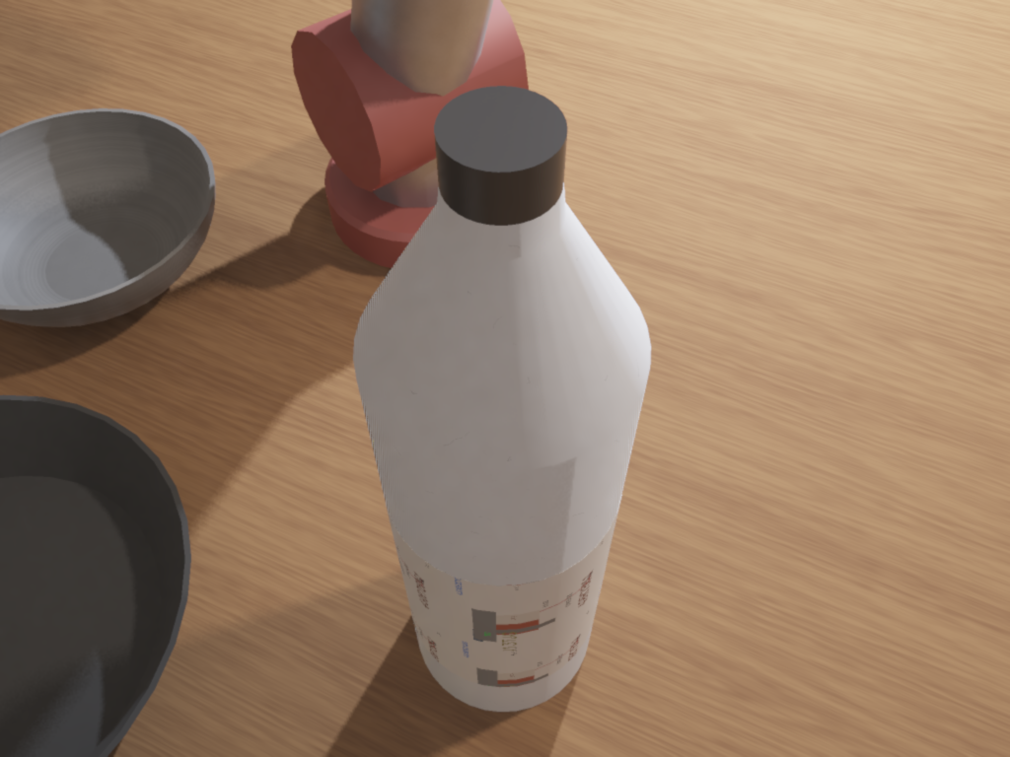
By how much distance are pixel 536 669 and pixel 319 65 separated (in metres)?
0.350

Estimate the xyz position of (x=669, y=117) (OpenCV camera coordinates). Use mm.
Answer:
(127, -202, 686)

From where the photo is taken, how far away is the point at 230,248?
0.604 metres

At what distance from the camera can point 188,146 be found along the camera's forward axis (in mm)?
588

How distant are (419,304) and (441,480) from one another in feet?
0.172

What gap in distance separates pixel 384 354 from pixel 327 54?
30.7 cm

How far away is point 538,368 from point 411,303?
0.120 feet

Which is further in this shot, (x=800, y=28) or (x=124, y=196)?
(x=800, y=28)

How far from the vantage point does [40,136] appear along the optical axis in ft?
1.960

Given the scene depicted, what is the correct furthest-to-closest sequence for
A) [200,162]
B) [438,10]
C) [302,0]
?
[302,0], [200,162], [438,10]

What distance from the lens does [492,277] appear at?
0.212m

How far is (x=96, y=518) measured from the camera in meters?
0.481

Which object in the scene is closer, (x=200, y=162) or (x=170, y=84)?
(x=200, y=162)

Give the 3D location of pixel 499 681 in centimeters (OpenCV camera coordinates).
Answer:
(-0.2, 13.2, 38.6)

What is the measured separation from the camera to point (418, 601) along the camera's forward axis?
35.3cm

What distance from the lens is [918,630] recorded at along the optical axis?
0.449 meters

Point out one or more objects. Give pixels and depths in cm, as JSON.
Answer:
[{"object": "bottle", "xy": [502, 406], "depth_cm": 22.8}]

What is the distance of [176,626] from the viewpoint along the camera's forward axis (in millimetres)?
404
